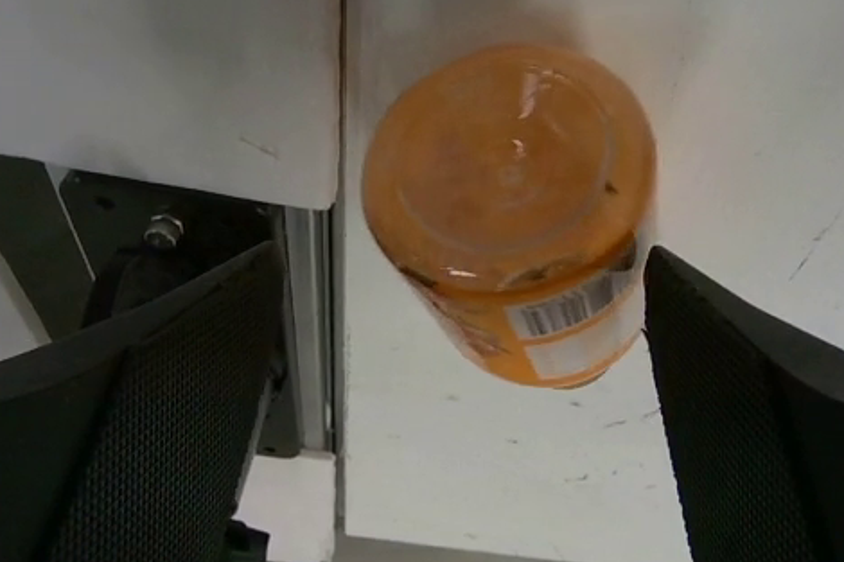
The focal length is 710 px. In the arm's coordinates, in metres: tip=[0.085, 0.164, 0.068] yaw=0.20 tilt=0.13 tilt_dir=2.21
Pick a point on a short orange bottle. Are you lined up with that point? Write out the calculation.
Short orange bottle: pixel (509, 176)
Spot straight below the gripper: (461, 261)
Error right in the image ≈ 0.009 m
Error up in the image ≈ 0.011 m
Image right, in the arm's axes = (cos(yaw), sin(yaw)) = (cos(0.20), sin(0.20)) = (0.980, 0.199)
Image up, in the arm's axes = (-sin(yaw), cos(yaw)) = (-0.199, 0.980)
Move = error right × image right + error up × image up = 0.009 × (0.980, 0.199) + 0.011 × (-0.199, 0.980) = (0.007, 0.013) m
New position = tip + move = (0.085, 0.164) + (0.007, 0.013) = (0.092, 0.177) m
Length of the move = √(0.007² + 0.013²) = 0.015 m
Lined up (within 0.02 m)? 0.015 < 0.02, so yes
